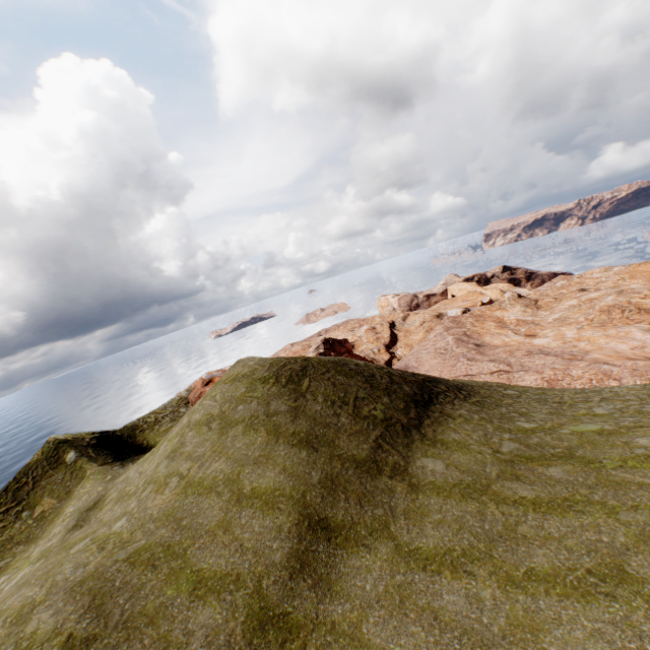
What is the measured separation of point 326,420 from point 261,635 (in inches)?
325

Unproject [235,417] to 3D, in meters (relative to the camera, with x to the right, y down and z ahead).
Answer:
(-4.58, 4.74, 16.56)

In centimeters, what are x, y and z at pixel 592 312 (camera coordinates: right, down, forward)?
(3090, -147, 3753)

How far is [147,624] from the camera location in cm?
874

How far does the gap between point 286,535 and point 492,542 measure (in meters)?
6.42

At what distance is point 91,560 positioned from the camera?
11.4 m

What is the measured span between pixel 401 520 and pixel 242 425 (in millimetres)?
8462

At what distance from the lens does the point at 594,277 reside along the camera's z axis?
54.6 m

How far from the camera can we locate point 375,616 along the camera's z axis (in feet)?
27.6

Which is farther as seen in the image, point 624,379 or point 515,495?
point 624,379

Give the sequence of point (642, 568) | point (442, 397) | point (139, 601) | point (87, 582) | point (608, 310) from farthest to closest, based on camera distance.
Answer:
point (608, 310), point (442, 397), point (87, 582), point (139, 601), point (642, 568)

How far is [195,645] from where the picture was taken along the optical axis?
26.9ft

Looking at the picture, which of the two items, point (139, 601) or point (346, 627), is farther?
point (139, 601)

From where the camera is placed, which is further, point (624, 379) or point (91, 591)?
point (624, 379)

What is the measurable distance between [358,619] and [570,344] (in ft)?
109

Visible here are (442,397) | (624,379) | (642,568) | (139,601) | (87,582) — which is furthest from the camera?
(624,379)

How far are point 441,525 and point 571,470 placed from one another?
5797 millimetres

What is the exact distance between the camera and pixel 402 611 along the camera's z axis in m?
8.41

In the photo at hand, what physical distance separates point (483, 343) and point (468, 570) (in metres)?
35.3

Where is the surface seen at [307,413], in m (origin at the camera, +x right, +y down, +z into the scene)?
(-0.88, 4.40, 16.08)

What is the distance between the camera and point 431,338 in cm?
4844

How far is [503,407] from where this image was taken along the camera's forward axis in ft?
66.6

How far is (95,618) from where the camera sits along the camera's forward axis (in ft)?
29.5
